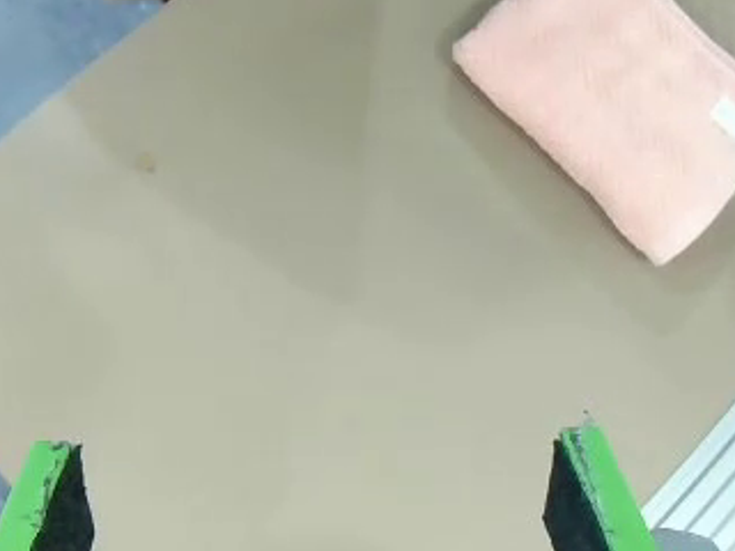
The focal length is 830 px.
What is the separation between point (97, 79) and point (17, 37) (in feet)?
3.501

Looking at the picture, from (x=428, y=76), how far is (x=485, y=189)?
0.110 meters

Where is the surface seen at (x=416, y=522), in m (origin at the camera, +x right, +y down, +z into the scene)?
(0.041, 0.199, 0.654)

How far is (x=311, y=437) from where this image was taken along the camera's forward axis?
654 mm

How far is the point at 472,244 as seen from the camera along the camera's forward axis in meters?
0.692

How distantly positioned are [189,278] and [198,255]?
20 millimetres

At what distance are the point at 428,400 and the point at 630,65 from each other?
328 millimetres

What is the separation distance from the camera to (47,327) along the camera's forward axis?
2.107 feet

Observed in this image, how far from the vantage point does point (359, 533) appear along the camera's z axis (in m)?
0.648

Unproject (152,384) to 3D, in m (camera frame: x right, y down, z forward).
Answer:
(-0.170, 0.088, 0.646)

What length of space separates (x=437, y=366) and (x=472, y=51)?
0.851 ft

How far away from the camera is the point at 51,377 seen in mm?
637

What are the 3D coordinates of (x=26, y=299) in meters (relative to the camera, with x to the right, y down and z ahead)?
(-0.278, 0.022, 0.643)

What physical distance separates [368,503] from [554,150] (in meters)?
0.322

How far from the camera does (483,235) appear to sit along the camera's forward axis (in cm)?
69.4

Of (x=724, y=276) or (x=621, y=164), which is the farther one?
(x=724, y=276)

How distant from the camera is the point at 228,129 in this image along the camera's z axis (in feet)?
2.239

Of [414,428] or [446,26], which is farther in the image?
[446,26]

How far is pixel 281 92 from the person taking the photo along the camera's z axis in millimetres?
693

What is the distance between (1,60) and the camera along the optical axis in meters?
1.560
